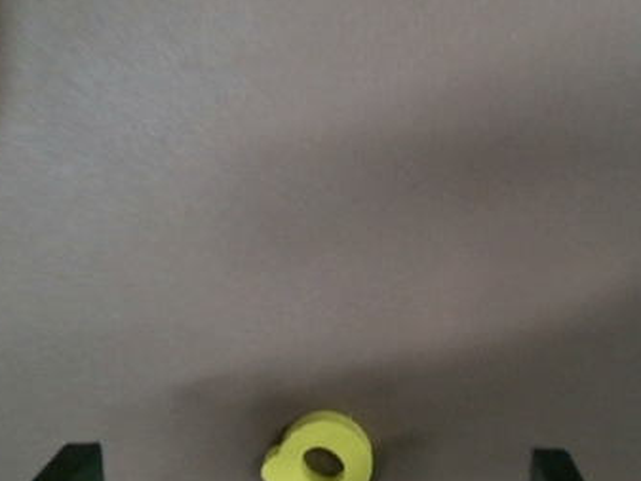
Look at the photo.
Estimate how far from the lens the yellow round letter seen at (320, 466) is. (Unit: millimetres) 199
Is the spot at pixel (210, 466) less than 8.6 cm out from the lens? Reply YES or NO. NO.
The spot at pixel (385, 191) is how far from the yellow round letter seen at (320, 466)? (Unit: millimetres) 75
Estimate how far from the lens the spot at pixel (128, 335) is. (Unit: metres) 0.20
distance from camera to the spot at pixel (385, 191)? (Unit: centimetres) 19
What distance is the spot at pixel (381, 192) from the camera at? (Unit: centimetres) 19
